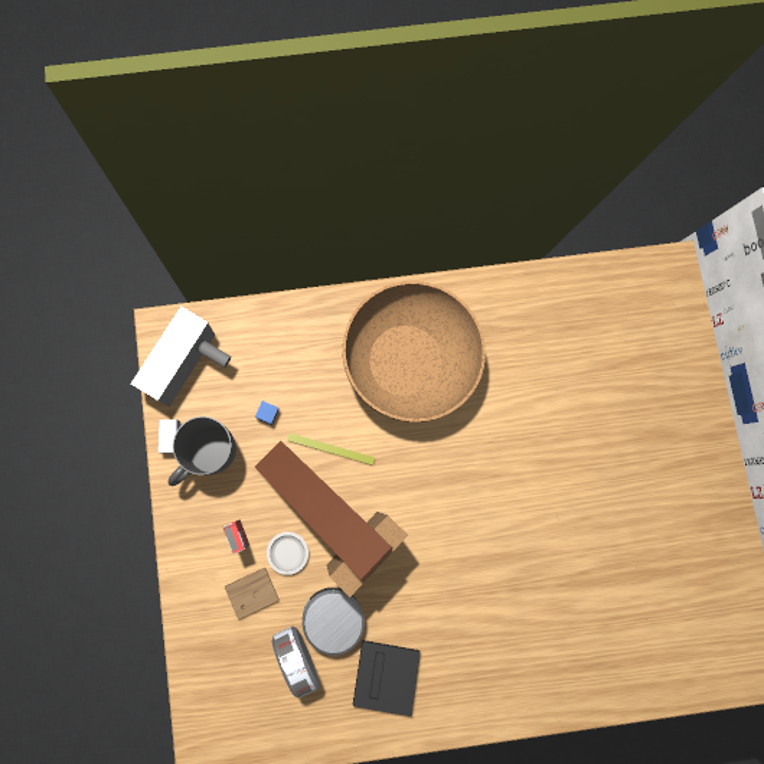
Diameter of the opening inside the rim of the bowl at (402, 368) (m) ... 0.187
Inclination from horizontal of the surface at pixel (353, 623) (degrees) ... 2
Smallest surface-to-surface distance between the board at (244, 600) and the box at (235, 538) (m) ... 0.037
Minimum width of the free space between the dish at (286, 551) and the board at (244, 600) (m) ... 0.008
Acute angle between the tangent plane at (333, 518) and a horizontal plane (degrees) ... 39
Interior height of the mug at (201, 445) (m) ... 0.099
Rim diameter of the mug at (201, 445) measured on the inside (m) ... 0.073
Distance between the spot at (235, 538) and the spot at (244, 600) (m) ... 0.111
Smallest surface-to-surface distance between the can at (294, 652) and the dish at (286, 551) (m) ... 0.068
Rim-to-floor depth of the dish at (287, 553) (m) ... 0.008
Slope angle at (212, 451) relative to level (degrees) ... 0
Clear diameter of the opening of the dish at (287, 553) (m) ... 0.049
